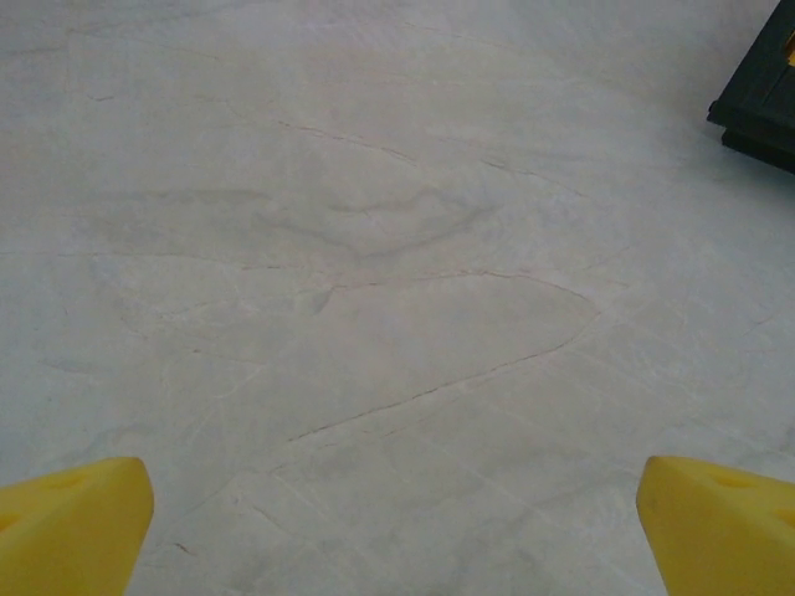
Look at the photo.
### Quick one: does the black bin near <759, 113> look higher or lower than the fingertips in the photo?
In the photo, the black bin near <759, 113> appears higher than the fingertips.

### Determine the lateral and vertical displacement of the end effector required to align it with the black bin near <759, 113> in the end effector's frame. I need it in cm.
It's 14.7 centimeters right and 5.5 centimeters up in the gripper's frame.

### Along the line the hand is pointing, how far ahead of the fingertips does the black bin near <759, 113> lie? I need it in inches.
5.4 inches ahead.

